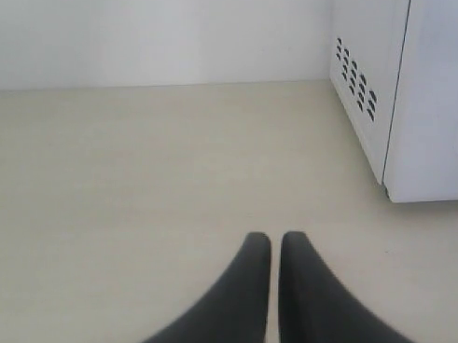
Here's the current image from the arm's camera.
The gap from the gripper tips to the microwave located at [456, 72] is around 25.7 cm.
